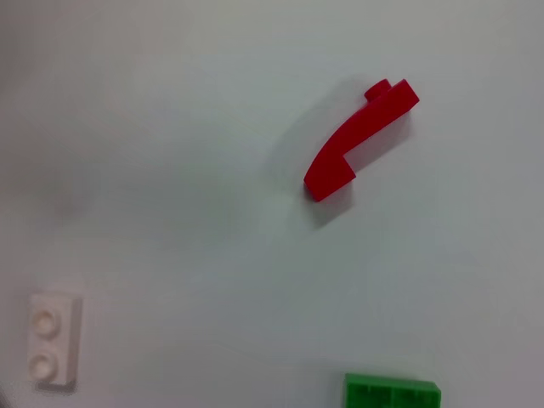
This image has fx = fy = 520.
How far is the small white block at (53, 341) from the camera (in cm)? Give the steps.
Actual span ~ 3.2 cm
Edges: (52, 383), (56, 292)
Span in the image = sqrt((56 - 52)**2 + (383 - 292)**2) = 91 px
Depth = focal length * actual span / span in the image = 520 * 3.2 / 91 = 18.3 cm
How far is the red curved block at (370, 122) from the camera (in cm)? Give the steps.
Actual span ~ 4.8 cm
Edges: (311, 193), (405, 81)
Span in the image = sqrt((405 - 311)**2 + (193 - 81)**2) = 146 px
Depth = focal length * actual span / span in the image = 520 * 4.8 / 146 = 17.1 cm
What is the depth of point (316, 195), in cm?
17.6
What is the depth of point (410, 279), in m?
0.185
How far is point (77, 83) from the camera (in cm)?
19.2
